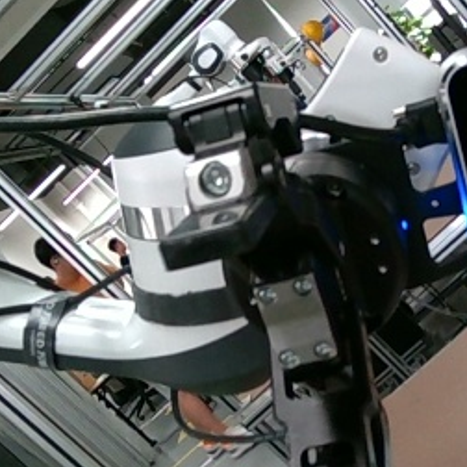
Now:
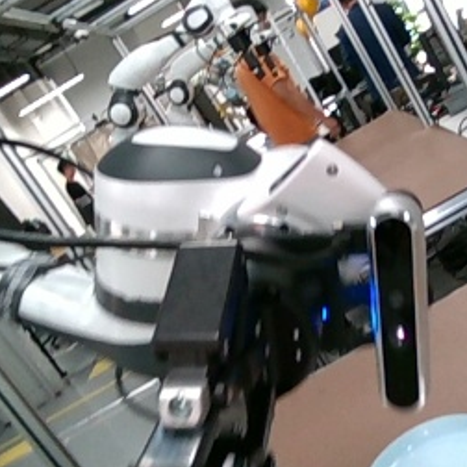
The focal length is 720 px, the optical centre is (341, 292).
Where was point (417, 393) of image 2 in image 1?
moved
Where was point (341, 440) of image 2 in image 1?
[451, 447]
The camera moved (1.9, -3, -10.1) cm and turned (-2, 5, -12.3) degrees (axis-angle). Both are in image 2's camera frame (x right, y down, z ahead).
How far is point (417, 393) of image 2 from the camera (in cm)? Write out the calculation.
Same point in image 1: it moved, so can't triangulate
Estimated depth ≈ 39.1 cm
